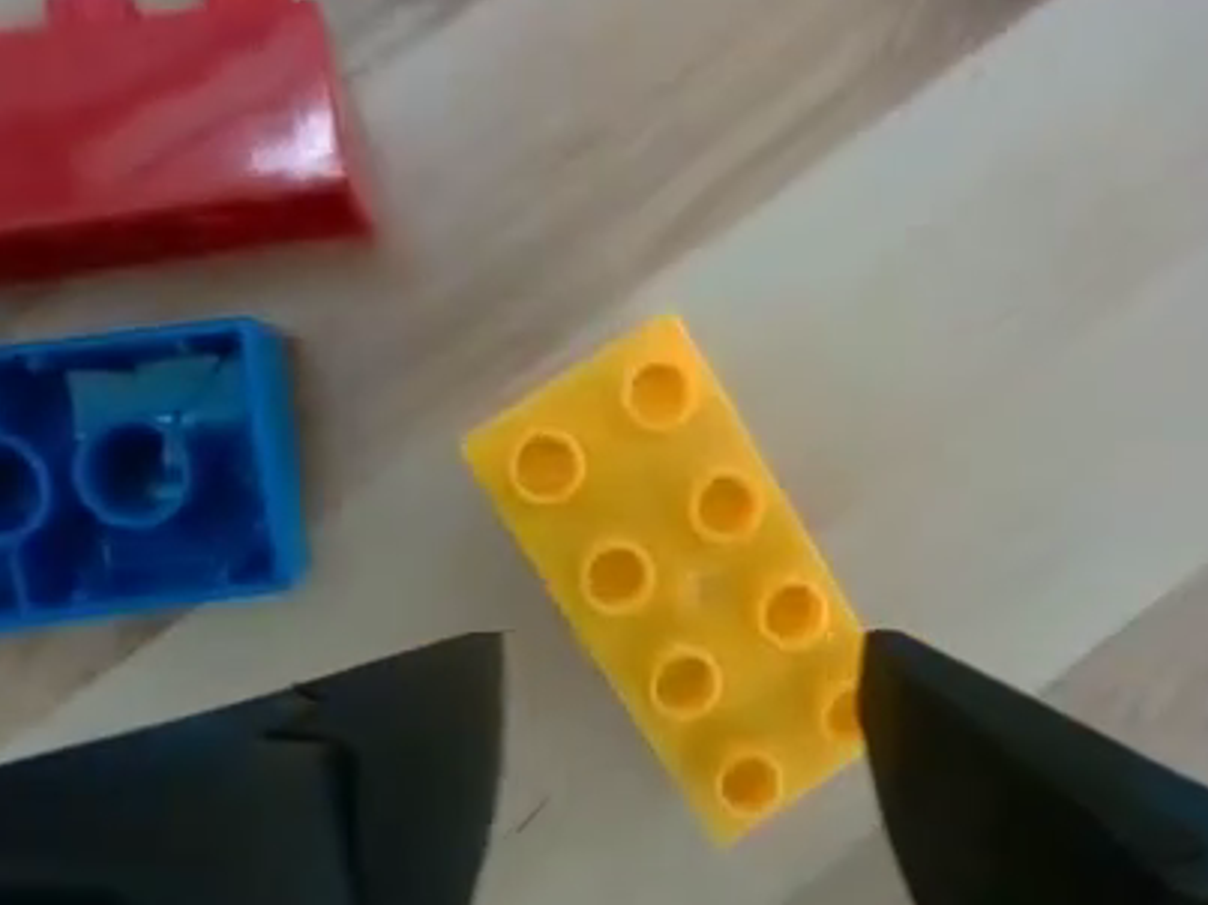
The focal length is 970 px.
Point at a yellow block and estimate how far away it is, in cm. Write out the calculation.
Position in the image: (678, 573)
Edge pixels: (563, 376), (820, 780)
Apparent size = √((820 - 563)² + (780 - 376)²) = 479 px
Actual size ≈ 6.5 cm
Depth = focal length · actual size / apparent size = 970 · 6.5 / 479 = 13.2 cm
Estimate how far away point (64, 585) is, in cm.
12.0
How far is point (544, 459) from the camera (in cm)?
12.8
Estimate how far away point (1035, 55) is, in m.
0.154
